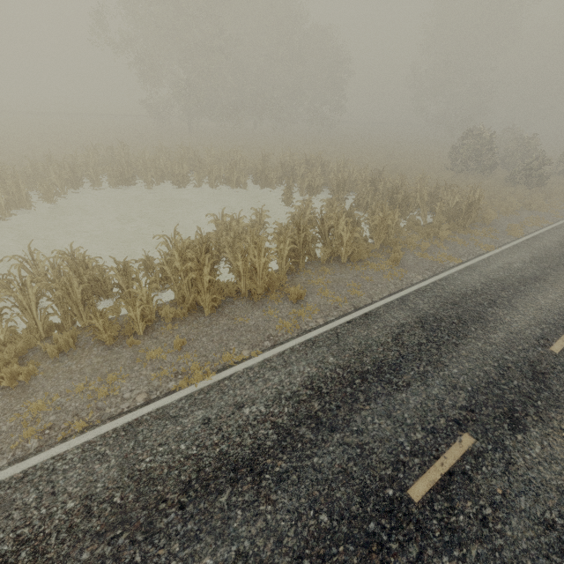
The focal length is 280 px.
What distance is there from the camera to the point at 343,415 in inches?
212

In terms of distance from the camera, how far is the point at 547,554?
153 inches

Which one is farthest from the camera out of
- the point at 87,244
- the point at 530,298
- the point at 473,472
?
the point at 87,244

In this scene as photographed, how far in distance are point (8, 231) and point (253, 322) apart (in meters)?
12.9

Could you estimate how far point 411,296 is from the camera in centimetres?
893

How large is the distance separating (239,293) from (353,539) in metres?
6.28

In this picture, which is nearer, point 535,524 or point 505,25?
point 535,524

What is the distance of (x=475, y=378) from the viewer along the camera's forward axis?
6.29m

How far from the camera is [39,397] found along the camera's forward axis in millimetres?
5598

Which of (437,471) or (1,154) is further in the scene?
(1,154)

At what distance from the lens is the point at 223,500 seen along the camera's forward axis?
4164 millimetres

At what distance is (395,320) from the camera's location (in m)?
7.88

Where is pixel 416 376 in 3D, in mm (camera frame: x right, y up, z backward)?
(2975, -2097, -6242)

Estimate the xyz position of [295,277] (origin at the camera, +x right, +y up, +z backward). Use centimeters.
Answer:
(47, 17, -977)

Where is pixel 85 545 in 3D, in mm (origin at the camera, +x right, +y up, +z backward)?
(-2580, -3457, -3693)

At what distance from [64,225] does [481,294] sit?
17.9 metres

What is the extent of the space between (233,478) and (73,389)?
3871 millimetres

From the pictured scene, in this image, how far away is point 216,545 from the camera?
12.3 ft

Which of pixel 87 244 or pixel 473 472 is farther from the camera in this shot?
pixel 87 244

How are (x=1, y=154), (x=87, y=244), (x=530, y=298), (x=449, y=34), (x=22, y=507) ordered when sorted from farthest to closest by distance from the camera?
(x=449, y=34) > (x=1, y=154) > (x=87, y=244) > (x=530, y=298) > (x=22, y=507)
